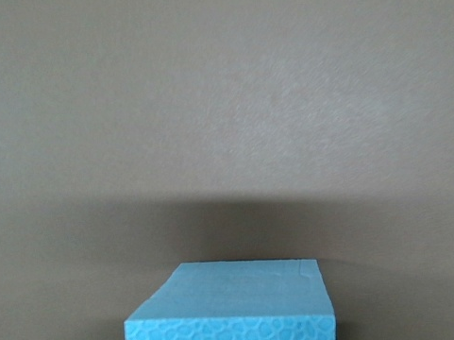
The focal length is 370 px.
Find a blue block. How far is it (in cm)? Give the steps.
Location: (226, 323)
Opposite edges: (125, 329), (334, 329)
Size in pixels = 334 - 125 = 209 px
Real size ≈ 6.0 cm
Depth = focal length * real size / size in pixels = 370 * 6.0 / 209 = 10.6 cm
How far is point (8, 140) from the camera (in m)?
0.164
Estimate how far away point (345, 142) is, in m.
0.161
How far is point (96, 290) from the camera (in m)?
0.168
